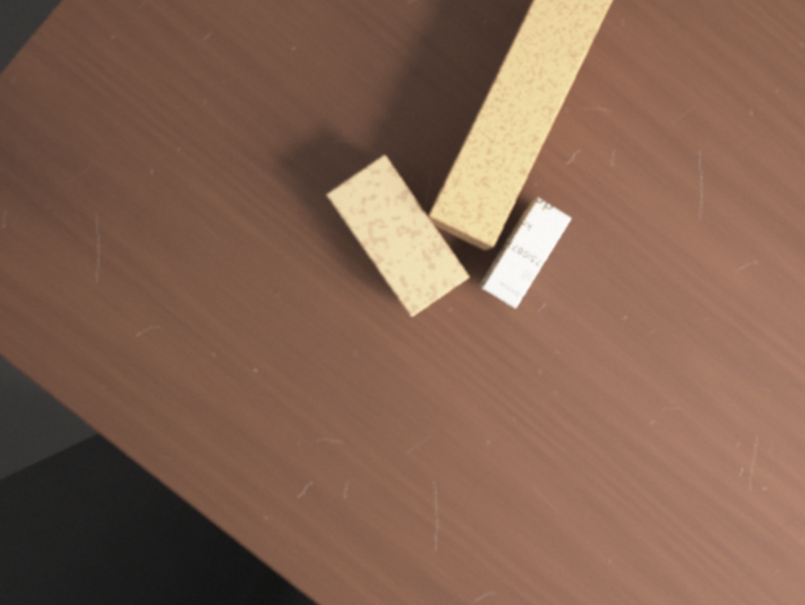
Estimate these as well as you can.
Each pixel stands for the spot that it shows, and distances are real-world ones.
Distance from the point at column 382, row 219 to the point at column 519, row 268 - 69 millimeters
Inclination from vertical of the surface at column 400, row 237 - 90 deg
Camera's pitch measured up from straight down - 4 deg
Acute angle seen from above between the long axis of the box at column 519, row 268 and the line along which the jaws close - 57 deg
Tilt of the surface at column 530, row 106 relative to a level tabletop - 0 deg
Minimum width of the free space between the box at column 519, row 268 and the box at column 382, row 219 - 8 millimeters
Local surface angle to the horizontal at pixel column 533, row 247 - 0 deg
